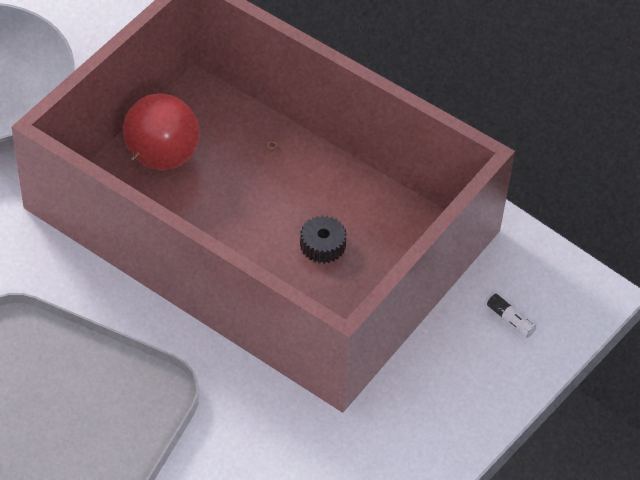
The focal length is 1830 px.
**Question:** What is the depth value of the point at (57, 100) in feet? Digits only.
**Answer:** 5.5

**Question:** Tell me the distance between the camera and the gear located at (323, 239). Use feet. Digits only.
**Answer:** 5.7

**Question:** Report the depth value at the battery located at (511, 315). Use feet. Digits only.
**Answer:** 5.5

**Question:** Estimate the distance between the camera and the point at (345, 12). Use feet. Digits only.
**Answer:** 7.8

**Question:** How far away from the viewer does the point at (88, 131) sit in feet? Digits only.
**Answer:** 5.8

